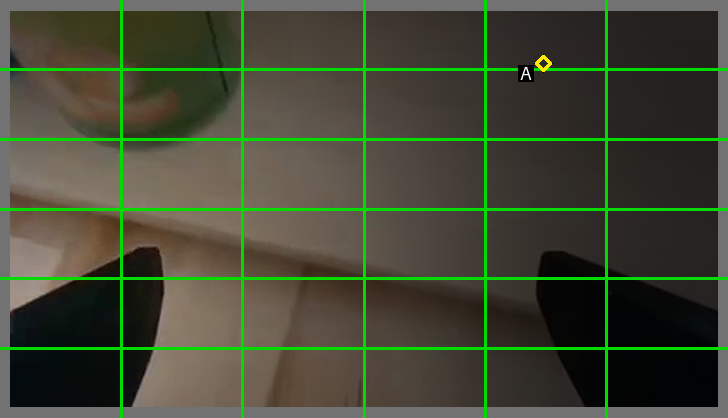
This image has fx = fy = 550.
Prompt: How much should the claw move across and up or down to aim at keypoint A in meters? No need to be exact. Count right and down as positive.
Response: [0.08, -0.03]

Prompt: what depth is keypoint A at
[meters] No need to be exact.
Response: 0.21

